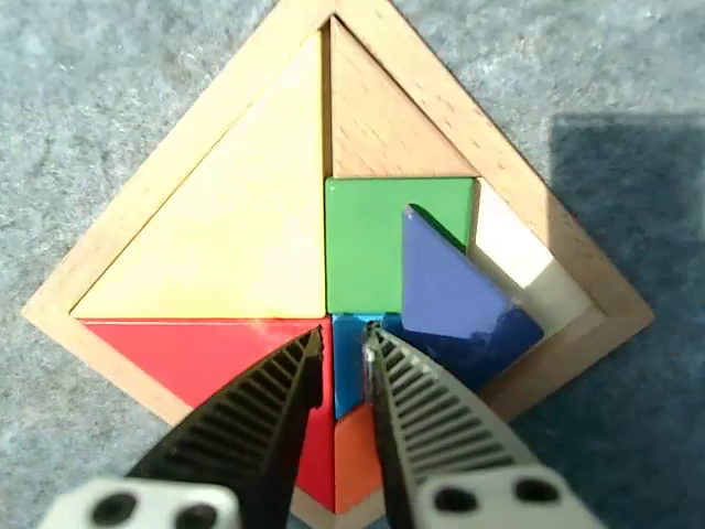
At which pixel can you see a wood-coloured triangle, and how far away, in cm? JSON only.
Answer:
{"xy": [380, 122], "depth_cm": 11.4}

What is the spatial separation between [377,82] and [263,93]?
0.084 ft

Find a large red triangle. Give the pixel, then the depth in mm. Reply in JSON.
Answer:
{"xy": [198, 353], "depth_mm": 137}

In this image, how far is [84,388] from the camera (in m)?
0.154

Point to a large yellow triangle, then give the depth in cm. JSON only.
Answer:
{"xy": [220, 231], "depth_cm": 12.4}

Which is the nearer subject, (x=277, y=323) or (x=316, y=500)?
(x=277, y=323)

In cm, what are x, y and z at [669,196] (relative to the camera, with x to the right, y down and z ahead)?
(8.0, -1.7, 12.6)

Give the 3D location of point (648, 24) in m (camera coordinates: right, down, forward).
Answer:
(0.067, -0.054, 0.112)

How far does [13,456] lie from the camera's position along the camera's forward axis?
0.164 meters

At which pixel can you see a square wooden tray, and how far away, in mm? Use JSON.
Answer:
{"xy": [176, 169], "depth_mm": 119}

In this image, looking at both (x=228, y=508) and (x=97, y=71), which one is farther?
(x=97, y=71)

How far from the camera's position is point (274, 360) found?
0.373ft

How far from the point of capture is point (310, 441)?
14.7cm

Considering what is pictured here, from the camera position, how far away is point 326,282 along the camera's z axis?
5.08 inches

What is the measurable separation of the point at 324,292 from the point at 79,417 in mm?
93

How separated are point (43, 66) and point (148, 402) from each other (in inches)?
3.63

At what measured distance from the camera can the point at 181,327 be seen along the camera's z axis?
0.134 metres

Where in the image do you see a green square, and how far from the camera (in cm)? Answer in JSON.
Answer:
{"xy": [364, 248], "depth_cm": 12.4}

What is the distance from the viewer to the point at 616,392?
0.148 metres

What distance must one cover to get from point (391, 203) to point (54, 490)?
15.2cm

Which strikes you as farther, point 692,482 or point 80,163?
point 692,482

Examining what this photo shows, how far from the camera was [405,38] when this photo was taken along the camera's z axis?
0.108 m
